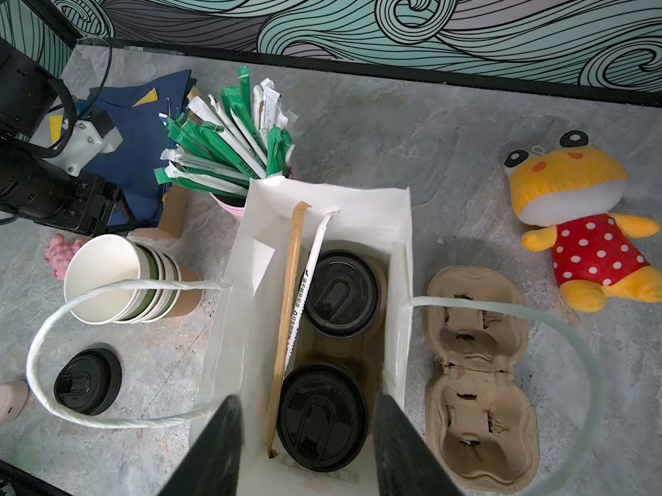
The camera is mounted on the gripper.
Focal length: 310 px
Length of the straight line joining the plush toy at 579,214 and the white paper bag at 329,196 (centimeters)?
34.4 centimeters
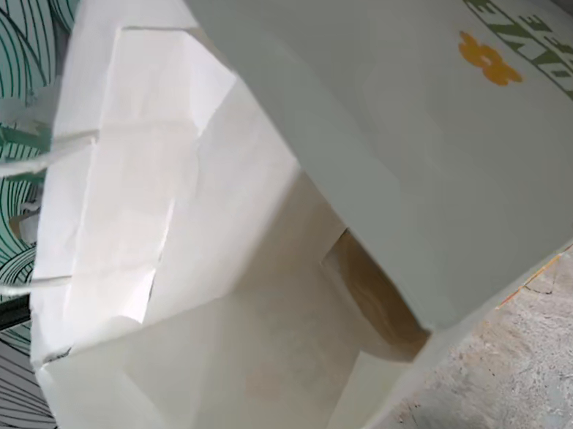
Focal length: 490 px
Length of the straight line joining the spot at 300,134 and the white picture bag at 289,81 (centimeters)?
1.4 centimeters
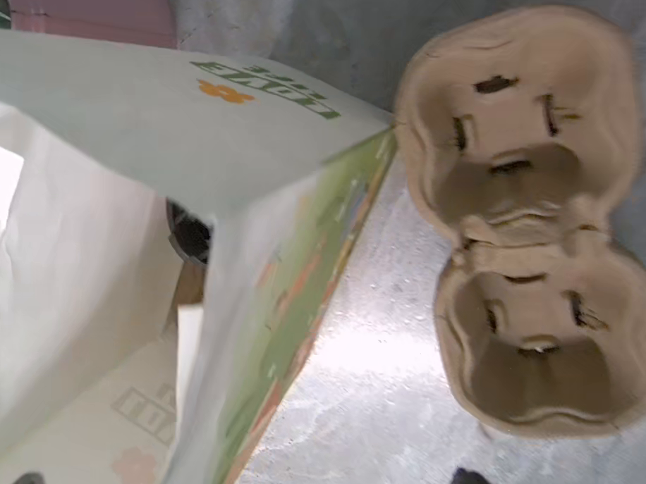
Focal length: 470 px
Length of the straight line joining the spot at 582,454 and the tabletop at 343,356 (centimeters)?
17.1 centimeters
